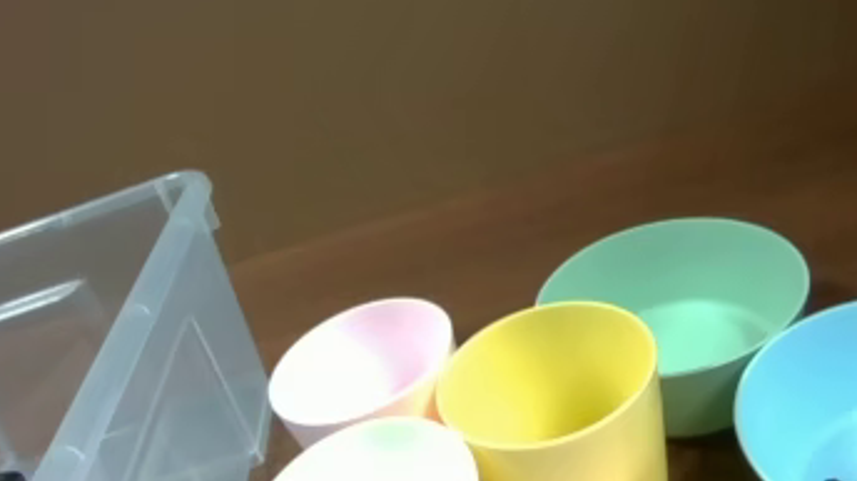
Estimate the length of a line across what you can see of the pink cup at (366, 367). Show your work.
Physical span ≈ 7.5 cm
Edge pixels: (270, 392), (451, 346)
Apparent span = sqrt((451 - 270)^2 + (392 - 346)^2) = 187 px
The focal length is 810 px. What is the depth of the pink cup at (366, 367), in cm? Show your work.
Depth = focal length * physical span / apparent span = 810 * 7.5 / 187 = 32.5 cm
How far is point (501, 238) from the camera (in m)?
0.552
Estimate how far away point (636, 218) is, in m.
0.519
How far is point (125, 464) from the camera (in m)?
0.251
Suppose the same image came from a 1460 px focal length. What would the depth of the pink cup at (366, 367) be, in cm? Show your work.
Depth = focal length * physical span / apparent span = 1460 * 7.5 / 187 = 58.6 cm
